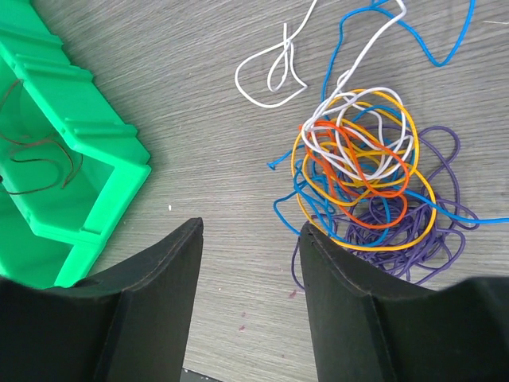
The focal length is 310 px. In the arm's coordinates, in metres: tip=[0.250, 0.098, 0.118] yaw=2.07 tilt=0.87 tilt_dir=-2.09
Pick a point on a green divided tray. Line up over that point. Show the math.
Green divided tray: pixel (57, 228)
Where the gripper would land: (320, 197)
Error right in the image ~ -0.252 m
Error up in the image ~ -0.048 m
Image right, in the arm's axes = (cos(yaw), sin(yaw)) = (cos(2.07), sin(2.07)) = (-0.479, 0.878)
Image up, in the arm's axes = (-sin(yaw), cos(yaw)) = (-0.878, -0.479)
Move = error right * image right + error up * image up = -0.252 * (-0.479, 0.878) + (-0.048) * (-0.878, -0.479) = (0.163, -0.198) m
Target = tip + move = (0.250, 0.098) + (0.163, -0.198) = (0.413, -0.100) m
Distance to move = sqrt(0.163**2 + (-0.198)**2) = 0.256 m
Lined up already (within 0.02 m)? 0.256 >= 0.02, so no
